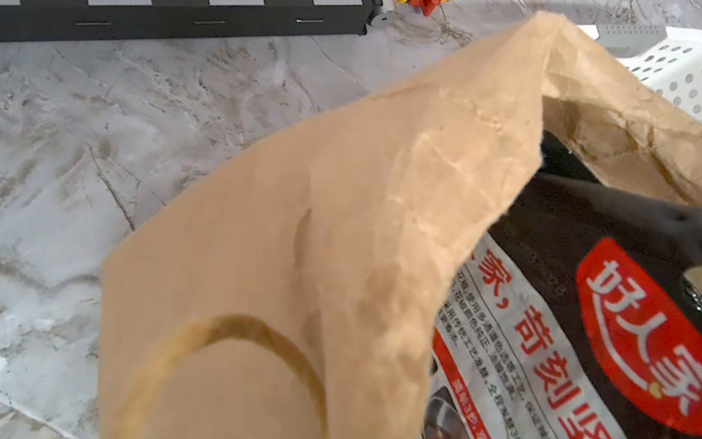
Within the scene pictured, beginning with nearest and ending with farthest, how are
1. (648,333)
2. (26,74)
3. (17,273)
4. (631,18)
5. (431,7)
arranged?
(648,333) → (17,273) → (26,74) → (431,7) → (631,18)

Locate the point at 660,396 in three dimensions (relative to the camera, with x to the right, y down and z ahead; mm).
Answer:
(65, 35, 97)

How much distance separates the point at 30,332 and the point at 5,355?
0.02m

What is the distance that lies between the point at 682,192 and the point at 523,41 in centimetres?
7.1

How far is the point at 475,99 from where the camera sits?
0.10m

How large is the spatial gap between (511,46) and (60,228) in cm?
31.6

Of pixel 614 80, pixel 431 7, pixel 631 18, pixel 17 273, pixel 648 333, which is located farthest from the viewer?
pixel 631 18

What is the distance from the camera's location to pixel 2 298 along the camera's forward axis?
299 millimetres

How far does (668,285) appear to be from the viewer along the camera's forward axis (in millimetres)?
101

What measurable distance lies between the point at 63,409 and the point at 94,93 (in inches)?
8.03

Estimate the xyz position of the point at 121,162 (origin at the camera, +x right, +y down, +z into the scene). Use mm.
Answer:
(-165, -38, 337)

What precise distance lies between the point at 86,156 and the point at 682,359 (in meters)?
0.35

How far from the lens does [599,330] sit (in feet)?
0.35

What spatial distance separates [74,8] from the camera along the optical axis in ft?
1.02

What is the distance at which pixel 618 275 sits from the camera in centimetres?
10.8

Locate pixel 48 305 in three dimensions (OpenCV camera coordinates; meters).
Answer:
(-0.199, 0.053, 0.306)

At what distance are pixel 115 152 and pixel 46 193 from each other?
0.166 feet

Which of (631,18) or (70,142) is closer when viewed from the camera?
(70,142)

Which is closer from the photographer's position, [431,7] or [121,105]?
[121,105]

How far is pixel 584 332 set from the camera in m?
0.11

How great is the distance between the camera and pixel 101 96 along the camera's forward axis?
1.119 ft

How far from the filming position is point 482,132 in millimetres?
95

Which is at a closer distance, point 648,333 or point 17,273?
point 648,333
